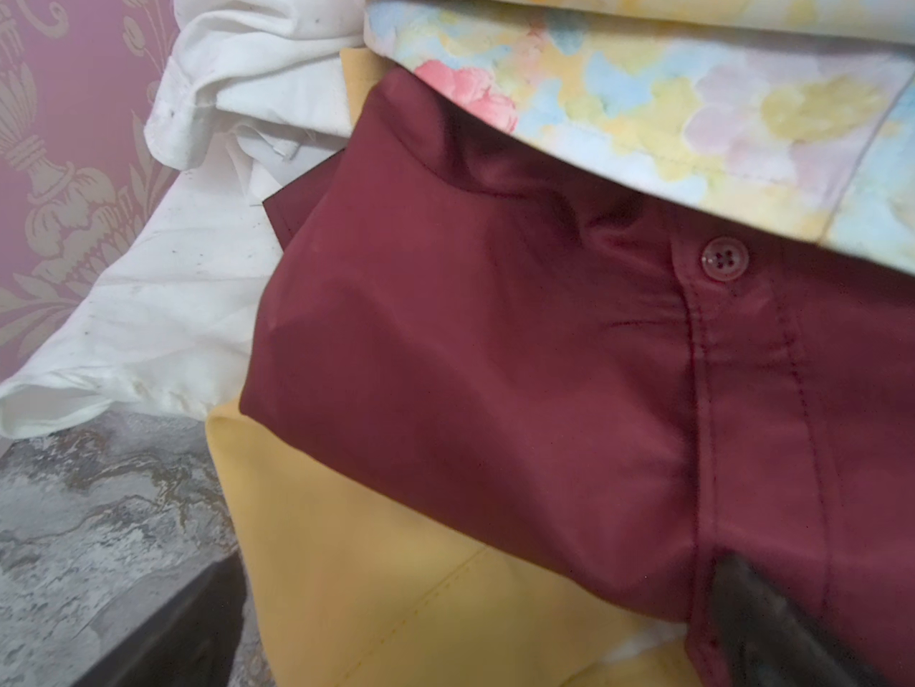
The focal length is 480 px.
1. How much reach is still needed along the approach axis to get level with the maroon cloth @ x=509, y=355?
Something like 3.2 centimeters.
2. Is the pointing axis of your fingers within 2 centimeters of the maroon cloth @ x=509, y=355?
no
